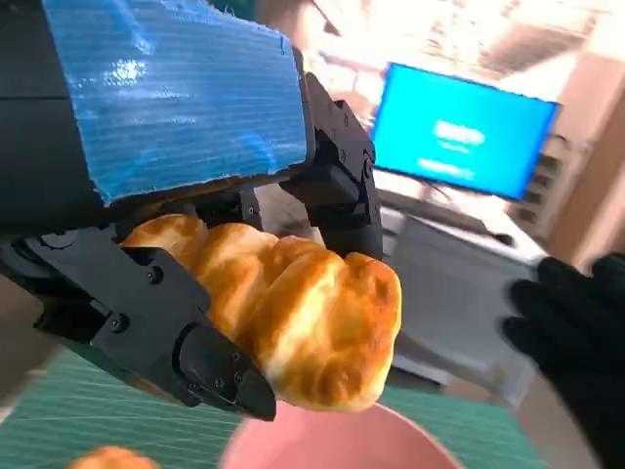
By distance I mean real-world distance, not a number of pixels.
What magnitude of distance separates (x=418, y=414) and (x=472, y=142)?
2.734 ft

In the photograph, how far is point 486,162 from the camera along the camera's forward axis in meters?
1.086

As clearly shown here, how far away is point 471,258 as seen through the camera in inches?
35.63

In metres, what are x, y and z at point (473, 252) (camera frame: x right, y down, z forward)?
(0.382, 0.037, 0.900)

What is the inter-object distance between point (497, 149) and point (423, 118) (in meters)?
0.231

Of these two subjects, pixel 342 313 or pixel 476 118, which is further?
pixel 476 118

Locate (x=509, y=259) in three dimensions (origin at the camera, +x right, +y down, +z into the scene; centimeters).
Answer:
(45.4, 5.1, 87.2)

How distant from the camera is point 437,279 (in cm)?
95.1

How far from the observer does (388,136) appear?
3.504ft

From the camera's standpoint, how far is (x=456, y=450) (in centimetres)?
42.9

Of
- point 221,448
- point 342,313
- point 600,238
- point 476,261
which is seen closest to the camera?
point 342,313

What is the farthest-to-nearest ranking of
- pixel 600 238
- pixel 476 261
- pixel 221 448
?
1. pixel 600 238
2. pixel 476 261
3. pixel 221 448

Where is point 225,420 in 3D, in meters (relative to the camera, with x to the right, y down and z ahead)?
(-0.089, 0.191, 0.396)

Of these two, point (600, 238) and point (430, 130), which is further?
point (600, 238)

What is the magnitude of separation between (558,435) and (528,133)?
115.7 cm

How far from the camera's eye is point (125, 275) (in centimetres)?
7.2

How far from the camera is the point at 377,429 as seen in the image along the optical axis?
32.9 cm

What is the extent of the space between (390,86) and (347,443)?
919mm

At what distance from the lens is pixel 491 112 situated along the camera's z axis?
1.037m

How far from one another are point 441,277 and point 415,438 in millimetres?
677

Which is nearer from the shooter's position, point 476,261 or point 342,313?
point 342,313

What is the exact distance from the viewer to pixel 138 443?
346 millimetres

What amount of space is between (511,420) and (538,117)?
858 millimetres
